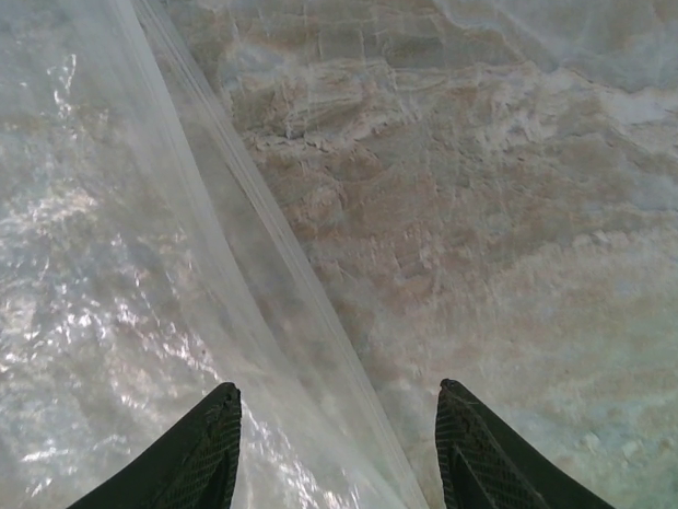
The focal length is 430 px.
- which one closer to camera, the point at (163, 134) or the point at (441, 308)?
- The point at (163, 134)
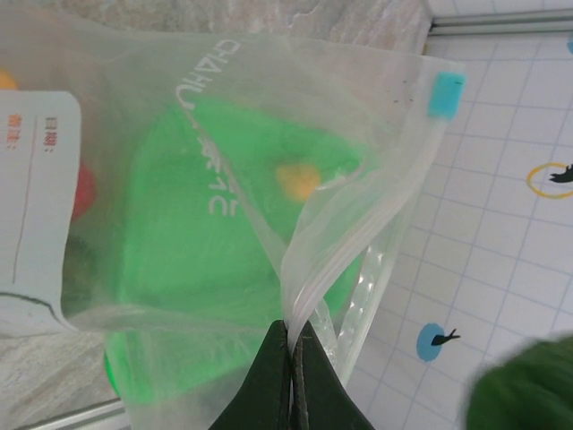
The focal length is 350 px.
- which one closer to camera, the point at (545, 288) or the point at (440, 219)?
- The point at (545, 288)
